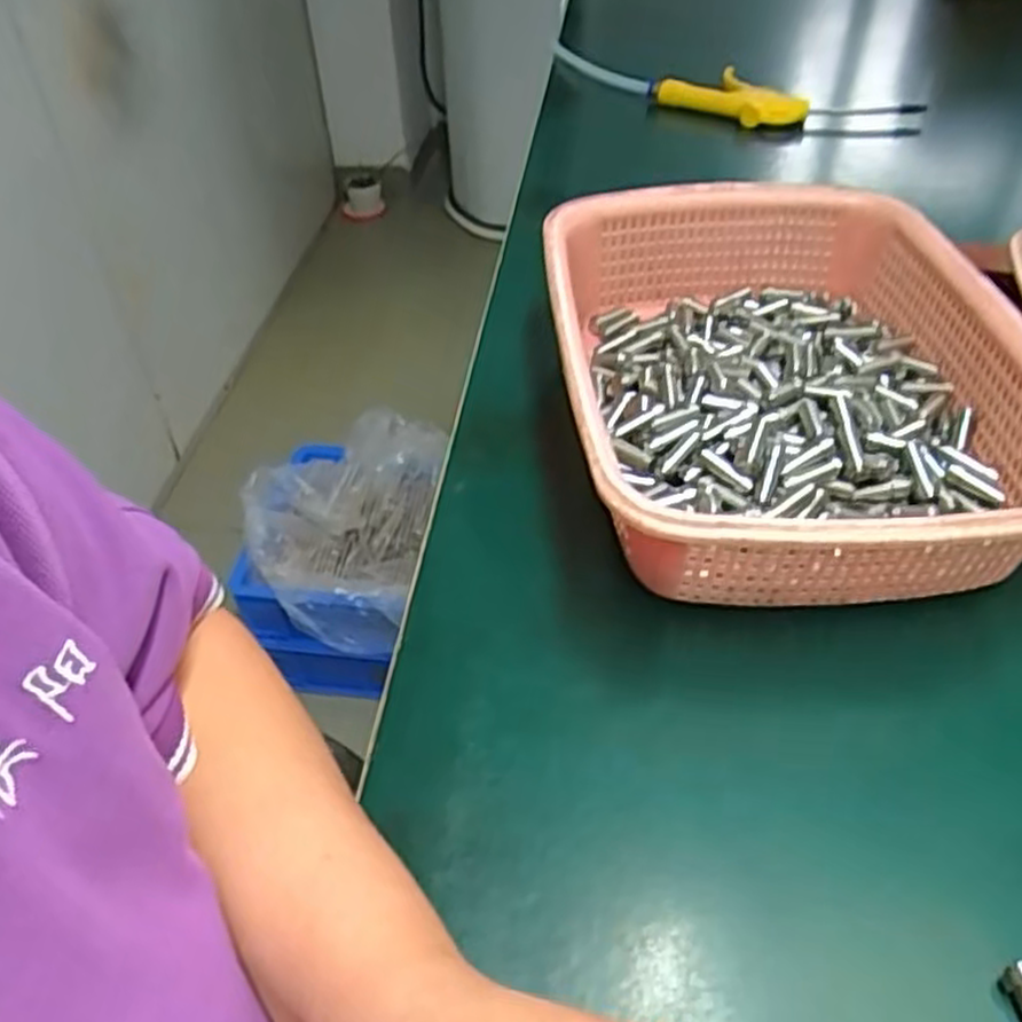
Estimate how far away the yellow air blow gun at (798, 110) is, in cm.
79.1
